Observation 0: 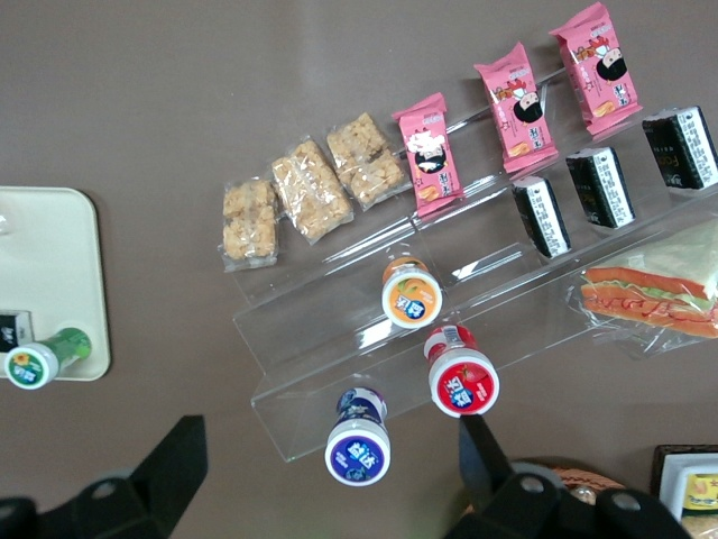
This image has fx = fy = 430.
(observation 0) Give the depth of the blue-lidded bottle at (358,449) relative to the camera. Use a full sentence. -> The distance from the camera to the blue-lidded bottle at (358,449) is 35.9 centimetres.
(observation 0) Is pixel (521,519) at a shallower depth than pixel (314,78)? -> Yes.
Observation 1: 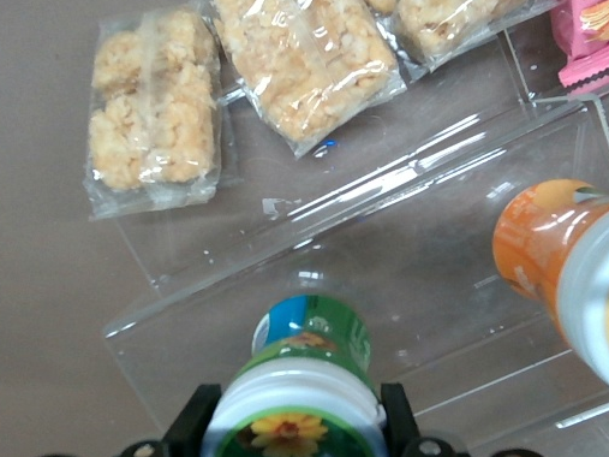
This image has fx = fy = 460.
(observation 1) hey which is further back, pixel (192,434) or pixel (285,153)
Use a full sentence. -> Given pixel (192,434) and pixel (285,153), the farther one from the lens is pixel (285,153).
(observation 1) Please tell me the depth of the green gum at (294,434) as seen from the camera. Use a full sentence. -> The distance from the camera to the green gum at (294,434) is 12.0 centimetres.
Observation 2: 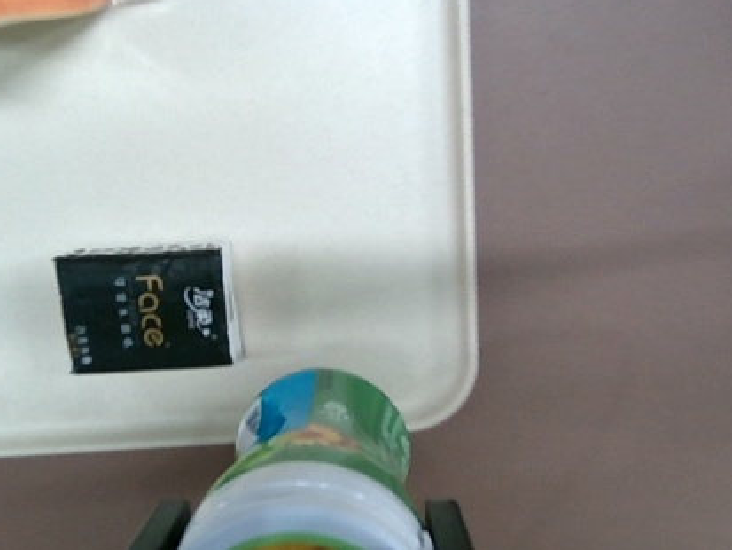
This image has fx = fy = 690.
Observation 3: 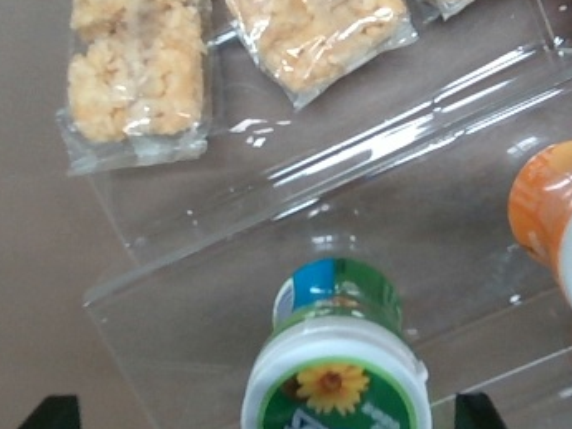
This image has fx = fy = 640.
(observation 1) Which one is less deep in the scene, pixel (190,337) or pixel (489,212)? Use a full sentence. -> Weighing pixel (190,337) against pixel (489,212) for camera distance, the nearer is pixel (489,212).
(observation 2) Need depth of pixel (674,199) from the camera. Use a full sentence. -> The camera sees pixel (674,199) at a depth of 31.7 centimetres.
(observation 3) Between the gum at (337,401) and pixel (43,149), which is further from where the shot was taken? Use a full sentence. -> For pixel (43,149) versus the gum at (337,401), the deeper object is pixel (43,149).
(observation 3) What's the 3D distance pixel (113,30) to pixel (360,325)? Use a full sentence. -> The distance from pixel (113,30) to pixel (360,325) is 18.8 centimetres.
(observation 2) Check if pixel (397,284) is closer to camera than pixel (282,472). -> No.
